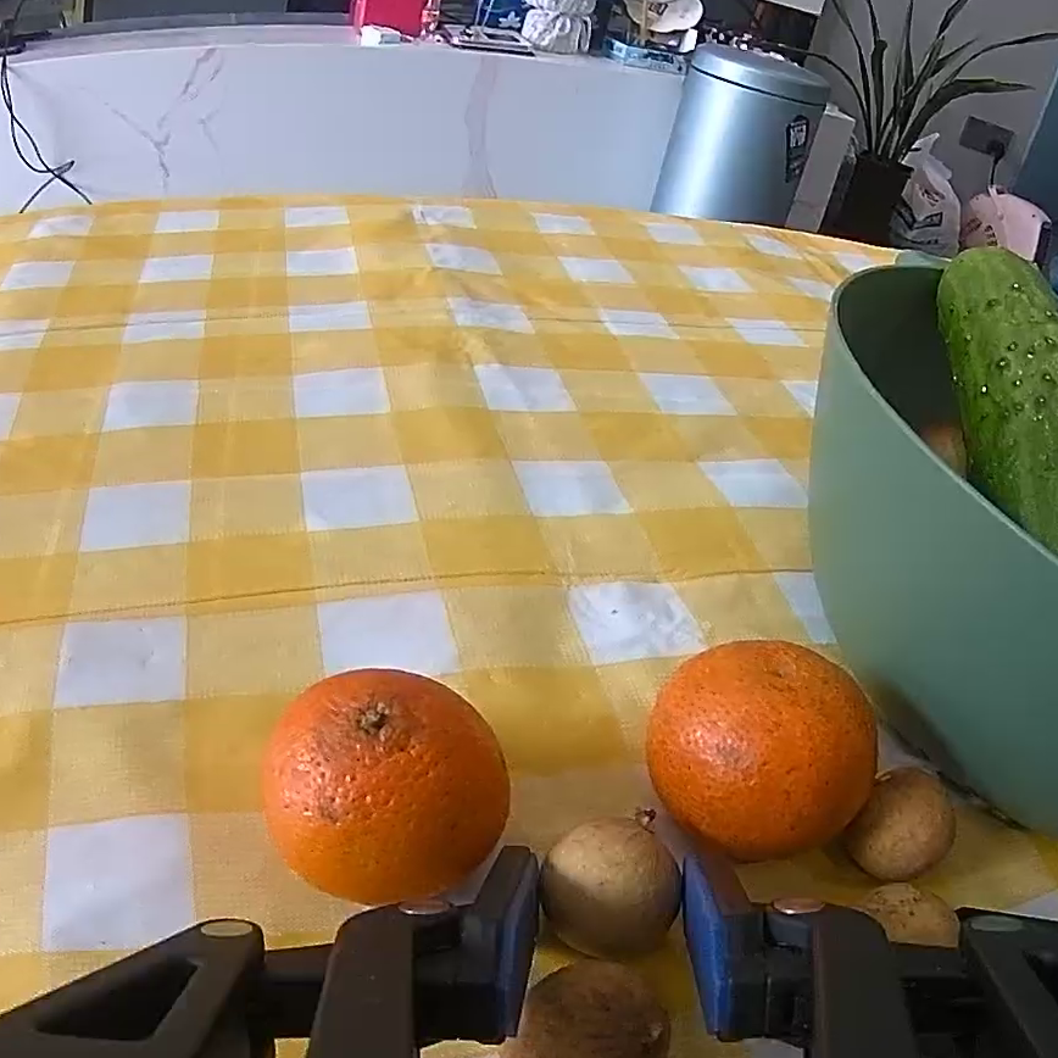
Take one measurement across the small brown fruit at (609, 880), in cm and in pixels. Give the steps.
True size ≈ 2.4 cm
Edge pixels: (597, 819), (624, 958)
Apparent size = sqrt((624 - 597)^2 + (958 - 819)^2) = 142 px
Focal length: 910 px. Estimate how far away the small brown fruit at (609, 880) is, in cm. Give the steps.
Depth = focal length * true size / apparent size = 910 * 2.4 / 142 = 15.4 cm
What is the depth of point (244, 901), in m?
0.16
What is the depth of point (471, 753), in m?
0.16
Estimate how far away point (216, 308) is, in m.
0.30
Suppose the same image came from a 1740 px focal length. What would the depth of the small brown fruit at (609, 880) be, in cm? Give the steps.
Depth = focal length * true size / apparent size = 1740 * 2.4 / 142 = 29.4 cm
